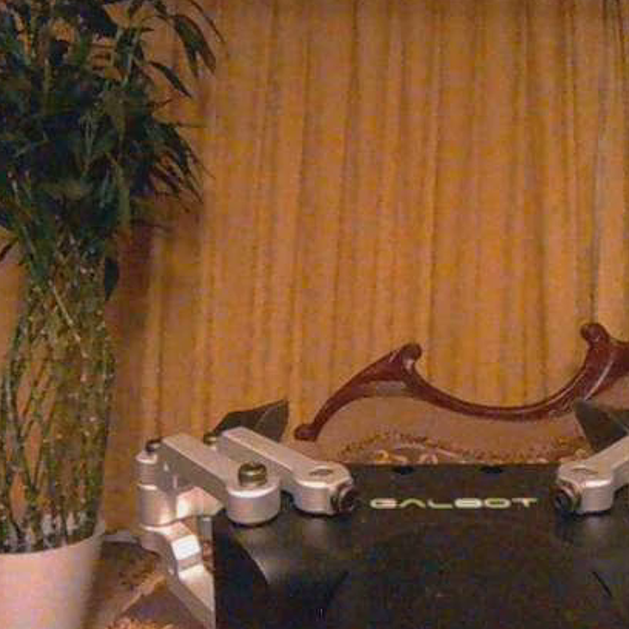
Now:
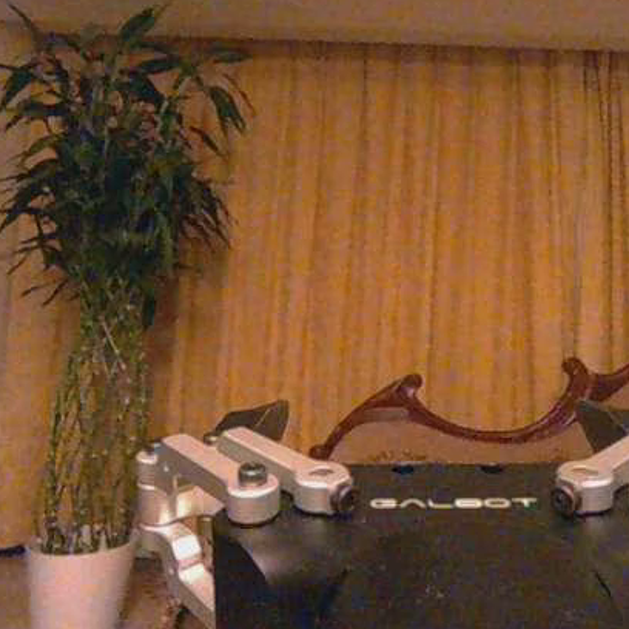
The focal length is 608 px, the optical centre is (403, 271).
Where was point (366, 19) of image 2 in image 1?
out of view
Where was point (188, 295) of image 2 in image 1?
[162, 258]
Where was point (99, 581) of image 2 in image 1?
[59, 580]
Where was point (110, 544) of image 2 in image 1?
[70, 539]
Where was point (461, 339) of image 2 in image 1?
[466, 304]
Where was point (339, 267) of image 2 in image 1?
[329, 225]
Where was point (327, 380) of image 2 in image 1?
[318, 349]
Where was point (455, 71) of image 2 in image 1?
[458, 2]
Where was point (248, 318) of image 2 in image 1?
[229, 282]
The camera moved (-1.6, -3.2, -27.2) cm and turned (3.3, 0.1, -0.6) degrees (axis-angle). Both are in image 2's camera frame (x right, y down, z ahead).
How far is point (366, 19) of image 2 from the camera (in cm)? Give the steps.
In image 1: out of view, so can't triangulate
Estimated depth: about 247.5 cm
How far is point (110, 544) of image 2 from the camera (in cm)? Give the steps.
In image 1: (70, 539)
Lens distortion: small
With the camera's turn undone = (70, 539) rotated by (-3.3, -0.1, 0.6) degrees = (56, 579)
Parallax in x = 56 - 110 = -54 px
Pixels from centre = 56 - 403 = -347 px
Depth = (focal length * move right - pixels from centre * move ahead) / parallax = (608 * (-1.6) - (-347) * (-27.2)) / (-54) = (-972.8 - 9438.4) / (-54) = -10411.2 / (-54) = 192.8 cm
